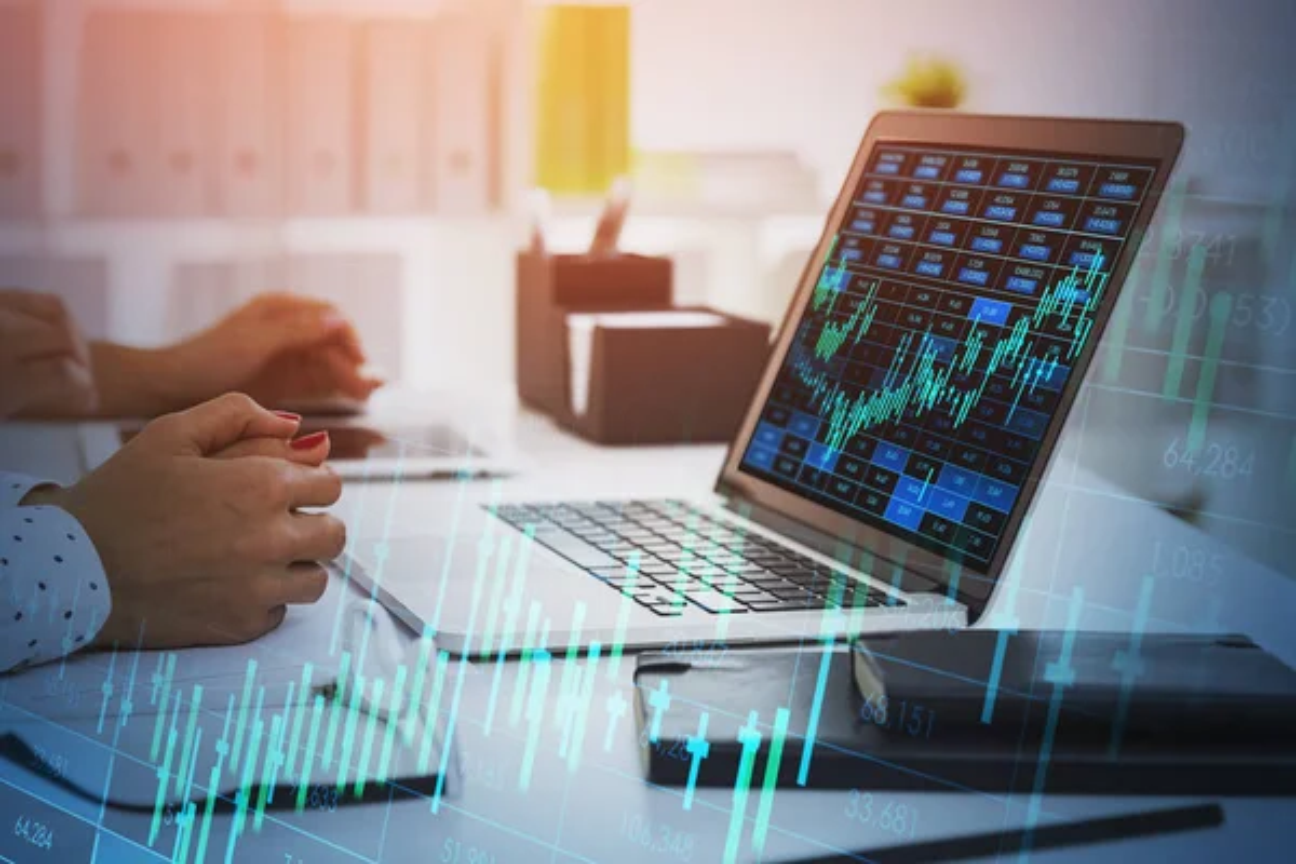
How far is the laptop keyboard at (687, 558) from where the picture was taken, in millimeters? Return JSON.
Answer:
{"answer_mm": 1042}
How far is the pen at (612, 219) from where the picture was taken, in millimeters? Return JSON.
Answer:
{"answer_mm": 1462}
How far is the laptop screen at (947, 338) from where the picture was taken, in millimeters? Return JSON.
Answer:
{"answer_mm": 1060}
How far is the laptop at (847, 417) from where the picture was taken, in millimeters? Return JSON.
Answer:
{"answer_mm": 1097}
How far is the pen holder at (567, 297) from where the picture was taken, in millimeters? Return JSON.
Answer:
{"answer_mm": 1427}
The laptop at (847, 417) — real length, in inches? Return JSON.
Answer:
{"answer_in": 14.7}
